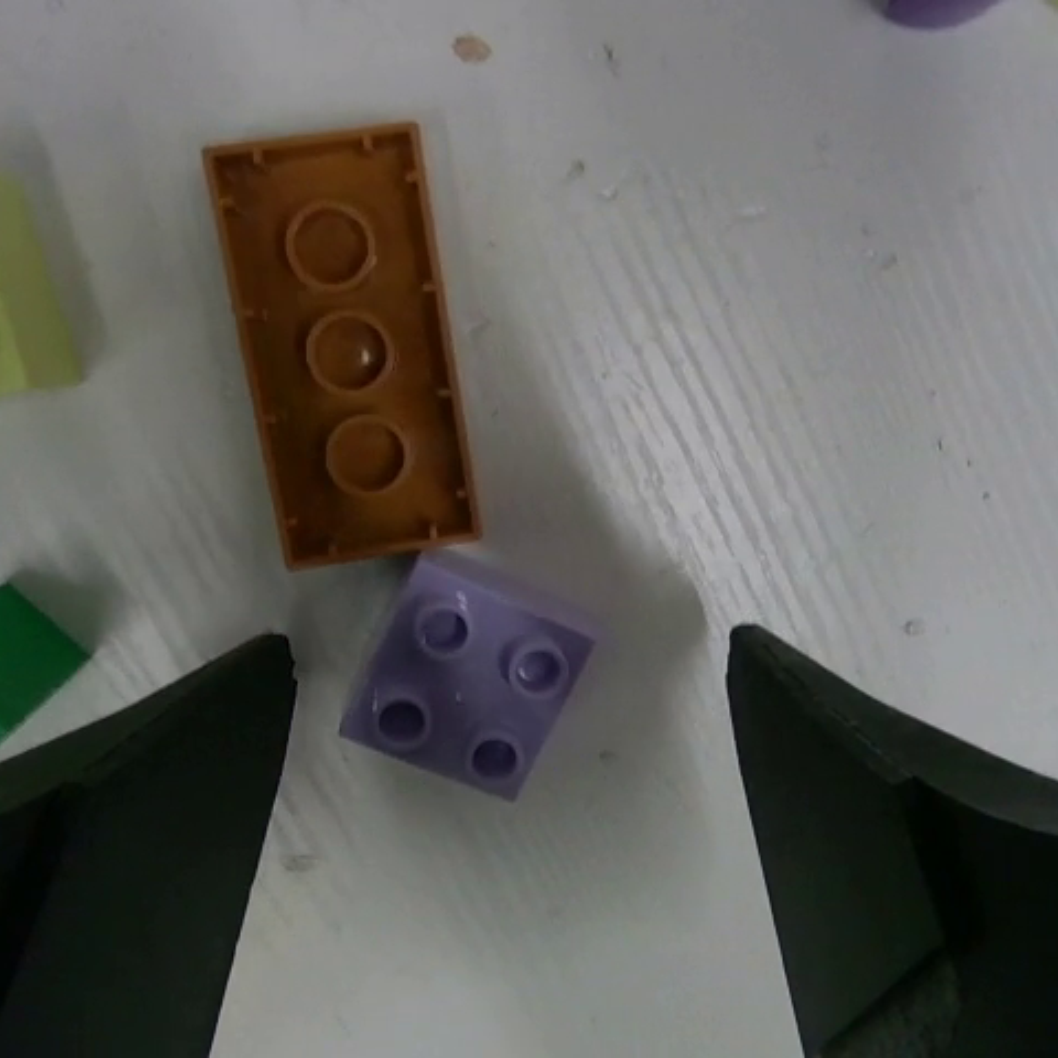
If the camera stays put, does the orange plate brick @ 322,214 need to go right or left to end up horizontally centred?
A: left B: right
B
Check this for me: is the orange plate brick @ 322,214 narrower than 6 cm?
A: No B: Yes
B
